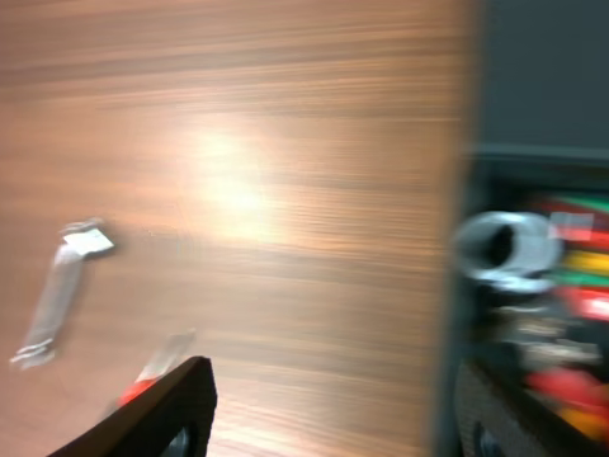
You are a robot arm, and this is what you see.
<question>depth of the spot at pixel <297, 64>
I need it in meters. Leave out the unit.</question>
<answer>0.32</answer>
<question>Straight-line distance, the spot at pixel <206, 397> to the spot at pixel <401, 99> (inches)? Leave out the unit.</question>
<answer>10</answer>
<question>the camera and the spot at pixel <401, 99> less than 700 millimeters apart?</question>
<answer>Yes.</answer>
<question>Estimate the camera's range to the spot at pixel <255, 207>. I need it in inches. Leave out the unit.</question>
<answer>13</answer>
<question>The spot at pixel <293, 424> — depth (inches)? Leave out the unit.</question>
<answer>12</answer>
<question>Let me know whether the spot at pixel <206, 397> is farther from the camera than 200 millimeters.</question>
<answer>No.</answer>
